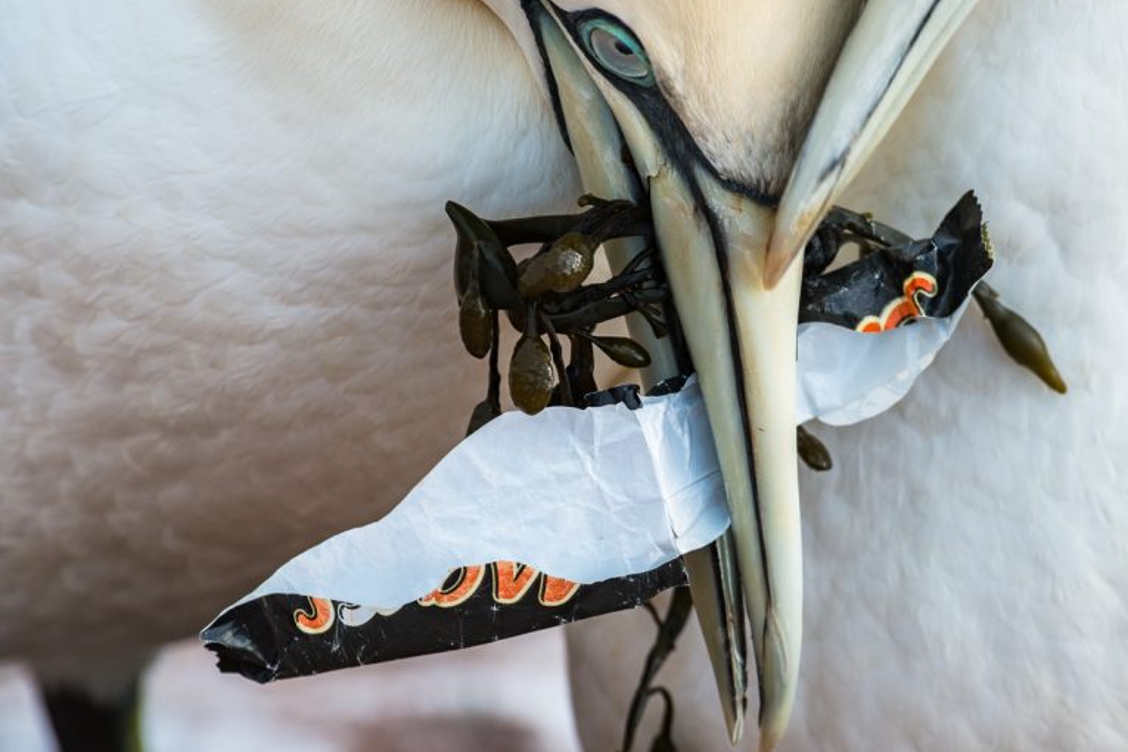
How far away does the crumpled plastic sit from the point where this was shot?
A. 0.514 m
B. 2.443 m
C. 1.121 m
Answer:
A. 0.514 m
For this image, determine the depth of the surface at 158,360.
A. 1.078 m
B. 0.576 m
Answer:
B. 0.576 m
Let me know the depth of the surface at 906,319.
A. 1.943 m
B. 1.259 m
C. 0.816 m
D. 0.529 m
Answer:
D. 0.529 m
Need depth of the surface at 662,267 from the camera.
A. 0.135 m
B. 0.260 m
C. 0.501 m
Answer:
C. 0.501 m
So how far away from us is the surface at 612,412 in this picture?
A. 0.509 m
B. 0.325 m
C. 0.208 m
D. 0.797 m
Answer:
A. 0.509 m
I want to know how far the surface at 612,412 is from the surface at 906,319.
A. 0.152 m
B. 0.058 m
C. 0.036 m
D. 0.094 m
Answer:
B. 0.058 m
